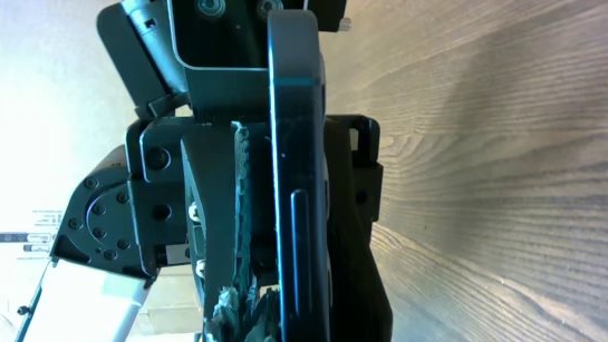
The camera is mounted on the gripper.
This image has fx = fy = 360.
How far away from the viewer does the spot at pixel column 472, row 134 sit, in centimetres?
About 32.0 cm
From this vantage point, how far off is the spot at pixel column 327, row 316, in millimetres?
About 66 mm
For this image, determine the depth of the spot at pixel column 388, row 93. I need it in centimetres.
About 45.9 cm
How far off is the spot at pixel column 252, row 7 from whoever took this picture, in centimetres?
About 12.2 cm
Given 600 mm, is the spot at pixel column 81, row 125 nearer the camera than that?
No
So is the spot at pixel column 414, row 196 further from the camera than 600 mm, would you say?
No
